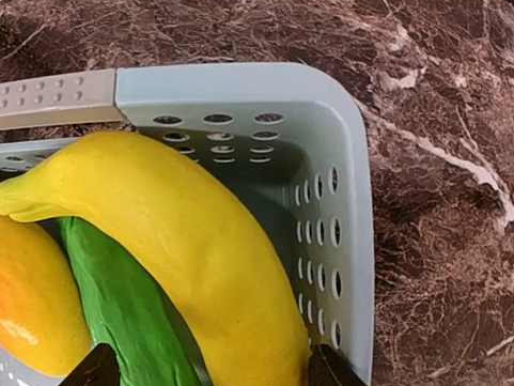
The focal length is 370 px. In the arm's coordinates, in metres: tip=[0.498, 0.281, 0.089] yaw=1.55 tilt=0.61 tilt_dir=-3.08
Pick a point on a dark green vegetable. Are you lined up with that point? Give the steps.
Dark green vegetable: pixel (123, 300)
Where the gripper would land, going straight down: (213, 363)
Gap right in the picture ≈ -0.038 m
Gap up in the picture ≈ 0.011 m
Picture right, in the arm's axes = (cos(yaw), sin(yaw)) = (cos(1.55), sin(1.55)) = (0.021, 1.000)
Picture up, in the arm's axes = (-sin(yaw), cos(yaw)) = (-1.000, 0.021)
Move = gap right * picture right + gap up * picture up = -0.038 * (0.021, 1.000) + 0.011 * (-1.000, 0.021) = (-0.012, -0.038) m
New position = tip + move = (0.498, 0.281) + (-0.012, -0.038) = (0.486, 0.243) m
Distance to move = sqrt((-0.012)^2 + (-0.038)^2) = 0.040 m
Lined up (within 0.02 m)? 0.040 >= 0.02, so no
